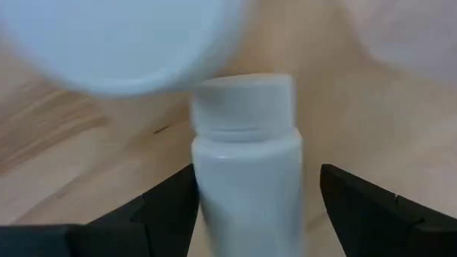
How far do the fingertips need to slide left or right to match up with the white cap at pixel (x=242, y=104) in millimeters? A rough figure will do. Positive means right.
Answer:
-9
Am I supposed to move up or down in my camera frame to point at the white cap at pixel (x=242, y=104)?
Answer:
up
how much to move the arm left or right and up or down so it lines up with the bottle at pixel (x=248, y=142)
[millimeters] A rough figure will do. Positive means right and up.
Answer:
-7, 24
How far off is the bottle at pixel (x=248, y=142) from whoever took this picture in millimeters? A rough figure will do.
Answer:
83
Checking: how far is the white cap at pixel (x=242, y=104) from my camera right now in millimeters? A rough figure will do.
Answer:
80
